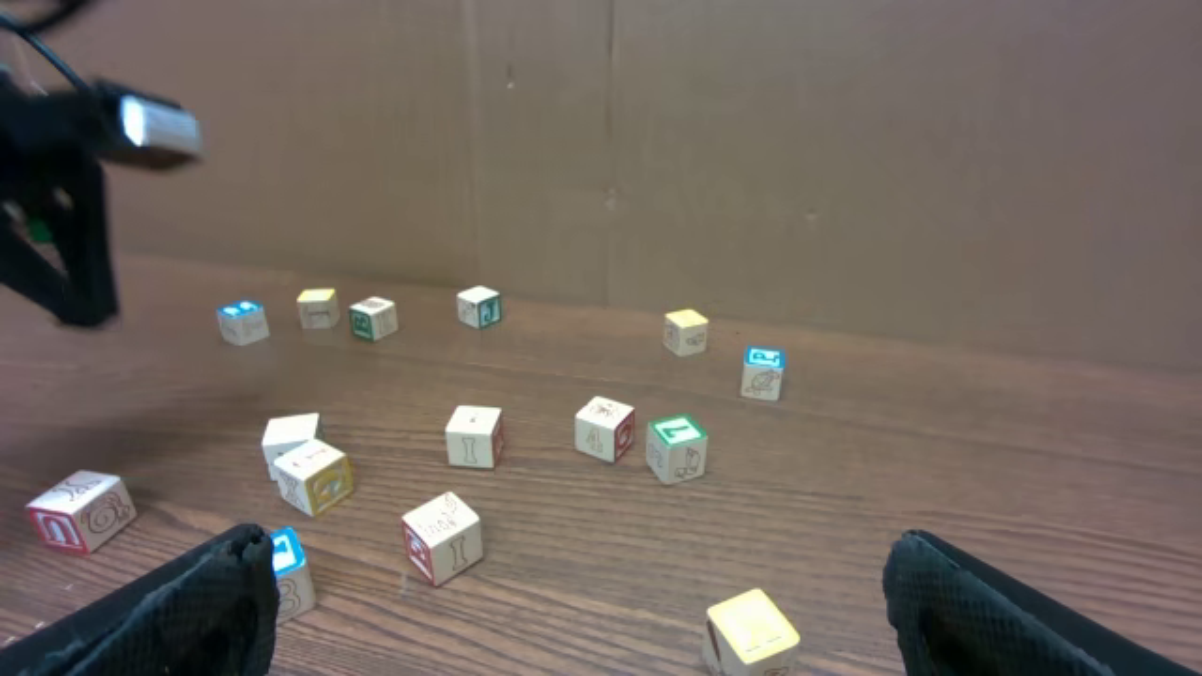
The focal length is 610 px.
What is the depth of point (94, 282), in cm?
30.3
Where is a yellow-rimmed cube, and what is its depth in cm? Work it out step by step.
Location: (748, 645)
Opposite edges: (707, 631), (795, 631)
Apparent size = 795 - 707 = 88 px
True size ≈ 3.7 cm
Distance from the camera = focal length · true size / apparent size = 610 · 3.7 / 88 = 25.6 cm
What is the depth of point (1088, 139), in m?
0.47
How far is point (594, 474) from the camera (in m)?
0.40
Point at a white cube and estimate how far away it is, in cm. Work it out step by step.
Location: (81, 509)
Opposite edges: (62, 481), (103, 542)
Apparent size = √((103 - 62)² + (542 - 481)²) = 73 px
True size ≈ 4.1 cm
Distance from the camera = focal length · true size / apparent size = 610 · 4.1 / 73 = 34.3 cm
